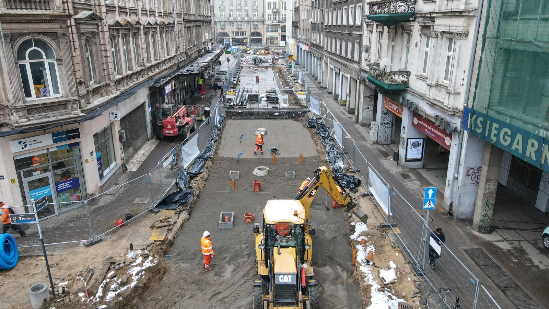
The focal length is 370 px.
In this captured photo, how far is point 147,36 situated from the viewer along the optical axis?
1053 inches

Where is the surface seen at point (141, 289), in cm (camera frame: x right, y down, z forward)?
(-388, 396, 1085)

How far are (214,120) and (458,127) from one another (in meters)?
17.3

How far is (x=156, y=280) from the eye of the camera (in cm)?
1143

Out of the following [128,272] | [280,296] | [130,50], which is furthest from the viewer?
[130,50]

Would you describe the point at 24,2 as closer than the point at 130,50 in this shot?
Yes

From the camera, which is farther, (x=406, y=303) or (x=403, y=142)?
(x=403, y=142)

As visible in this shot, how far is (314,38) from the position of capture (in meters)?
48.8

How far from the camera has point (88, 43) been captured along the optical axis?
17500 mm

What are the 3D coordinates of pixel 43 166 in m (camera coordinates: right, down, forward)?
(-9.28, 0.49, 14.90)

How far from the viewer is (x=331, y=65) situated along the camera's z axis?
130 ft

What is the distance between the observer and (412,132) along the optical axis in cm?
1958

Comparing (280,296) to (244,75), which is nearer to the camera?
(280,296)

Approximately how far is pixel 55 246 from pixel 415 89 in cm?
1681

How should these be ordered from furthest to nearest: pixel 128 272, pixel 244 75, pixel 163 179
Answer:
1. pixel 244 75
2. pixel 163 179
3. pixel 128 272

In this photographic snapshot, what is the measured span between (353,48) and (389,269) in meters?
22.5

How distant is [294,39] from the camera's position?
7381 centimetres

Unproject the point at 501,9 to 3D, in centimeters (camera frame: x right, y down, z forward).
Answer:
(710, -454, 1164)

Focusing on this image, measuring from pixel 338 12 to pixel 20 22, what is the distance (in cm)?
2809

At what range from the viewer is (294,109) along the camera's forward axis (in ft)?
106

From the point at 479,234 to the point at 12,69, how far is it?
710 inches

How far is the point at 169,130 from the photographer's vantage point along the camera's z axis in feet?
83.4

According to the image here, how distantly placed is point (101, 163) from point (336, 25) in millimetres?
26432
